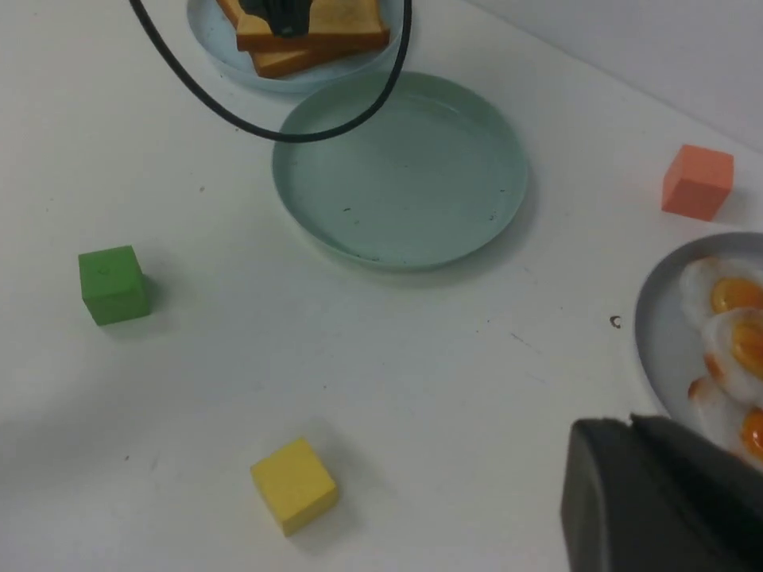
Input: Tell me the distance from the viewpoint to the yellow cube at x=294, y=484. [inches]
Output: Maybe 15.4 inches.
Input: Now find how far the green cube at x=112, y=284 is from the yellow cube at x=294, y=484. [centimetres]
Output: Roughly 17.3 centimetres.
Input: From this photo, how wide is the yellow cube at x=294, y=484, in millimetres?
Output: 38 millimetres, roughly.
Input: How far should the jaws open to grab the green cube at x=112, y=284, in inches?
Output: I'd say 1.6 inches.
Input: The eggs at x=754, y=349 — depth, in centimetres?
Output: I'd estimate 44.6 centimetres.
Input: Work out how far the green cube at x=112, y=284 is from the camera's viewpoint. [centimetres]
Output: The depth is 45.4 centimetres.
